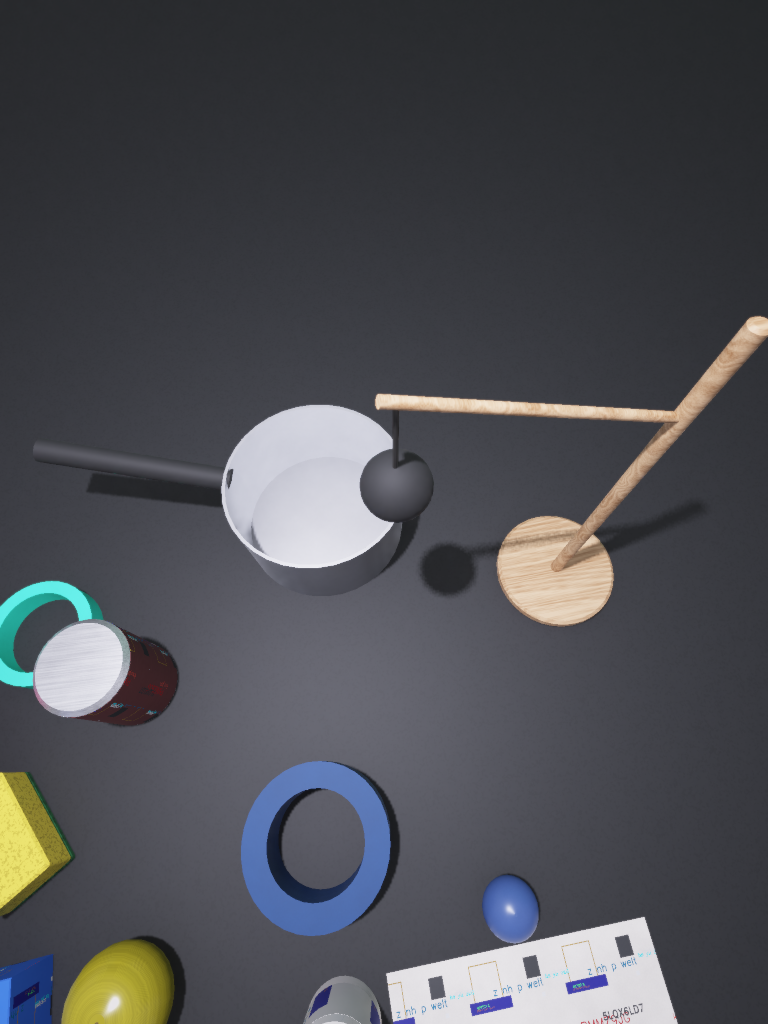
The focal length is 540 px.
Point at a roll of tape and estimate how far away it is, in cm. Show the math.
Pixel: (272, 872)
Edge pixels: (241, 848), (389, 848)
Span in the image = 389 - 241 = 148 px
Real span: about 11.4 cm
Distance = focal length * real span / span in the image = 540 * 11.4 / 148 = 41.6 cm
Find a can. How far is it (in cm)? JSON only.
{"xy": [104, 675], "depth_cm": 40.8}
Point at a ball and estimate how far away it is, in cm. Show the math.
Pixel: (510, 909)
Edge pixels: (482, 909), (538, 909)
Span in the image = 538 - 482 = 56 px
Real span: about 4.2 cm
Distance = focal length * real span / span in the image = 540 * 4.2 / 56 = 40.5 cm
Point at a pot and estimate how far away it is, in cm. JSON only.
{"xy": [281, 494], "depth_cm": 59.0}
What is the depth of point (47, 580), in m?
0.556
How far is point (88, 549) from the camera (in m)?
0.570
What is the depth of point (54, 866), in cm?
42.7
